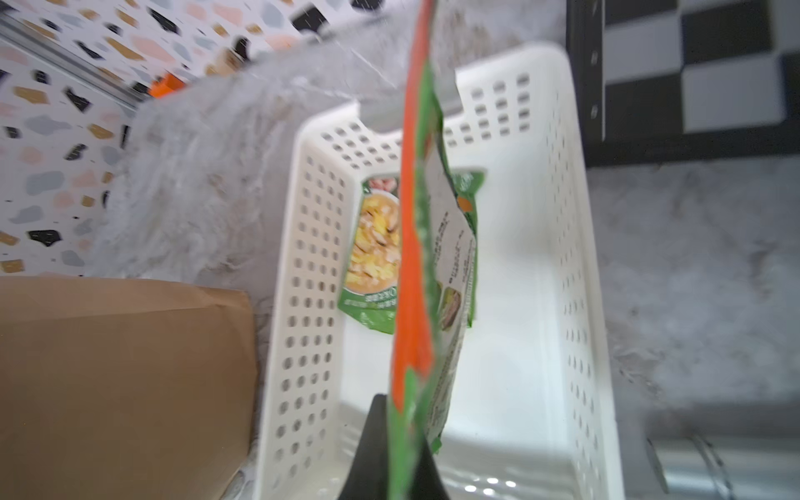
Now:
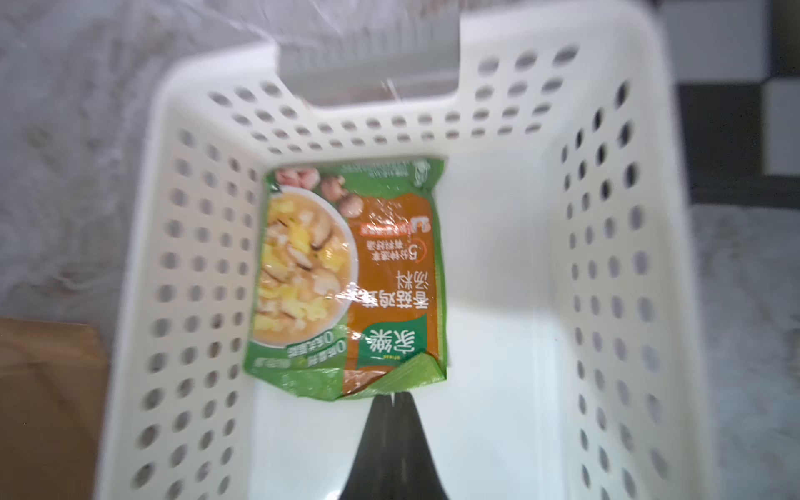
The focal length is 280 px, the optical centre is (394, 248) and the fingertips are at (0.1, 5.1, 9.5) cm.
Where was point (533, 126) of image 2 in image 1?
[523, 125]
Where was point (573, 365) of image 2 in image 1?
[561, 284]
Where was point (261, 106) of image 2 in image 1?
[349, 137]
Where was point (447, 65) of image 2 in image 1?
[452, 97]
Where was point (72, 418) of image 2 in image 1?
[238, 340]
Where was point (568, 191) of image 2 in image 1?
[550, 164]
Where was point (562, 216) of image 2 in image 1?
[549, 182]
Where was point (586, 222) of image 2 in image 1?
[556, 182]
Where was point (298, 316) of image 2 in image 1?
[374, 276]
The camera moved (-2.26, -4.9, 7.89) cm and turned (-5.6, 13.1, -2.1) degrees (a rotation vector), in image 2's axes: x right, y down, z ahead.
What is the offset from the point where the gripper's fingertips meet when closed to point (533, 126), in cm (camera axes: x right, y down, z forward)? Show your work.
Same point in image 1: (523, 125)
Lens distortion: small
Corrected for the turn = (523, 125) rotated by (5.6, -13.1, 2.1) degrees = (460, 105)
Parallax in x = 460 - 533 = -73 px
Pixels from centre = 460 - 394 = 66 px
Depth = (focal length · move right - pixels from centre · move ahead) / parallax = (280 · (-2.26) - 66 · 7.89) / (-73) = (-632.8 - 520.74) / (-73) = -1153.54 / (-73) = 15.8 cm
Right of the camera ≈ 7.9 cm
Down from the camera ≈ -6.5 cm
Offset = (right, down, depth) - fingertips = (7.9, -6.5, 15.8) - (0.1, 5.1, 9.5) = (7.8, -11.6, 6.3) cm
Would closing now pinch that exact spot? no
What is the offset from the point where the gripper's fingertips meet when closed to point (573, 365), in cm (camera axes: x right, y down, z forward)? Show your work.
Same point in image 1: (561, 284)
Lens distortion: small
Corrected for the turn = (561, 284) rotated by (5.6, -13.1, 2.1) degrees = (482, 259)
Parallax in y = 259 - 365 = -106 px
Pixels from centre = 259 - 248 = 11 px
Depth = (focal length · move down - pixels from centre · move ahead) / parallax = (280 · (-4.9) - 11 · 7.89) / (-106) = (-1372 - 86.79) / (-106) = -1458.79 / (-106) = 13.8 cm
Right of the camera ≈ 8.9 cm
Down from the camera ≈ 5.4 cm
Offset = (right, down, depth) - fingertips = (8.9, 5.4, 13.8) - (0.1, 5.1, 9.5) = (8.8, 0.3, 4.3) cm
Would closing now pinch that exact spot? no
